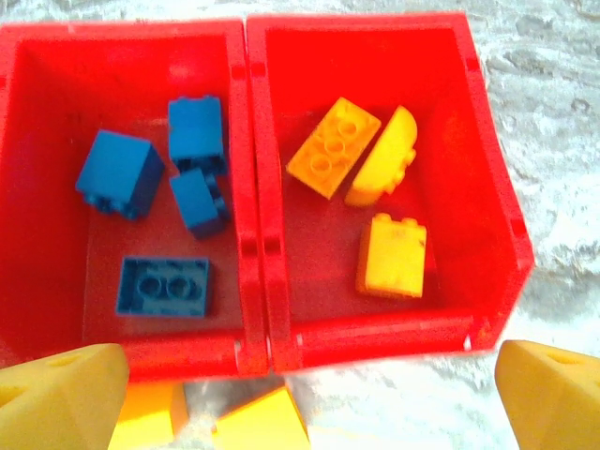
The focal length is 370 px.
approach-axis distance from the jaw tips to the tray seen at [255, 281] - 57 millimeters
required lateral move for the tray seen at [255, 281] - Left
